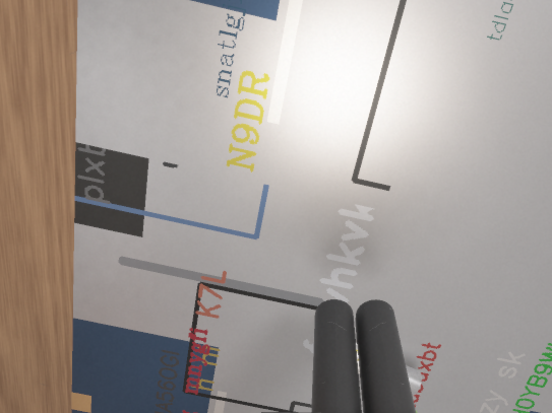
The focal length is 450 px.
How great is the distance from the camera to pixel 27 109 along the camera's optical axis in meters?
0.163

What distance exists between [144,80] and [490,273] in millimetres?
140

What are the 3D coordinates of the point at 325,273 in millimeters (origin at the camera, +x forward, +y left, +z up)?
(172, -19, -26)

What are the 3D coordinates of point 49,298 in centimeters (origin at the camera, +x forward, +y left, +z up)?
(19.3, 9.1, -3.8)

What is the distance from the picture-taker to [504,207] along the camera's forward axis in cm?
15.4

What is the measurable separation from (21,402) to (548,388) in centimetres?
23.3

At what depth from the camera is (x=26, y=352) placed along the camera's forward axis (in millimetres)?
205

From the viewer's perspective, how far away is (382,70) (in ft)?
0.465

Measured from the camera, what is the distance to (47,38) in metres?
0.153

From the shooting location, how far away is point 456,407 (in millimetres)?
190

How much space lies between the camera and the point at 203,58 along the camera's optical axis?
0.147 meters

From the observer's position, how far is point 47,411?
218mm

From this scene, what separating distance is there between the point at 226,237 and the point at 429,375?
10.3 cm

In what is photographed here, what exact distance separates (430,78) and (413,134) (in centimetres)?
1.8

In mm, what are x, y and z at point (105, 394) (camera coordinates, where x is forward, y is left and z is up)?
(208, 75, -83)

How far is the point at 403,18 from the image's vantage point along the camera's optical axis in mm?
135
